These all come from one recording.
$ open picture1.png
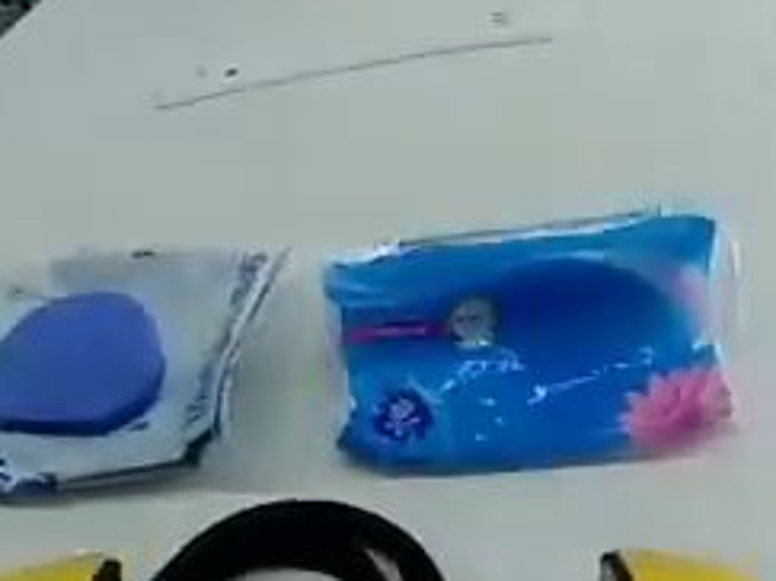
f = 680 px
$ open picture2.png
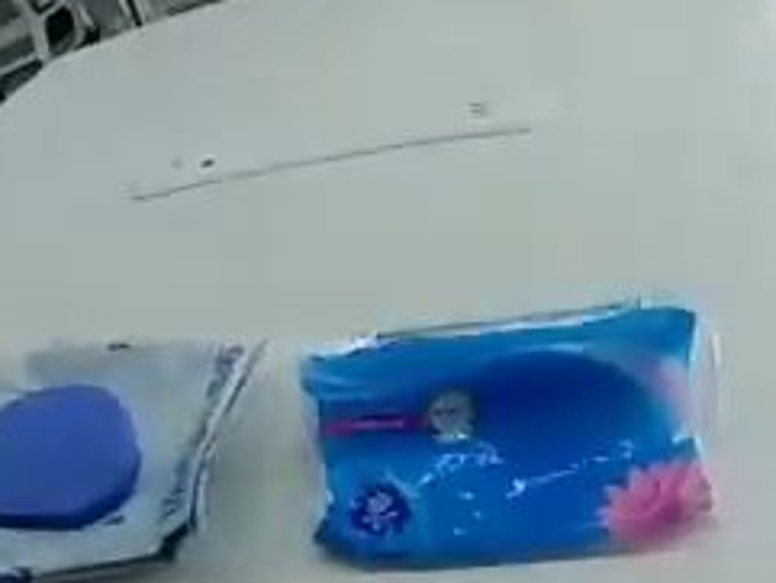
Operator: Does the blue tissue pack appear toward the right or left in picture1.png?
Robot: Right.
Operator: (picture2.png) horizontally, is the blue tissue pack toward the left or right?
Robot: Right.
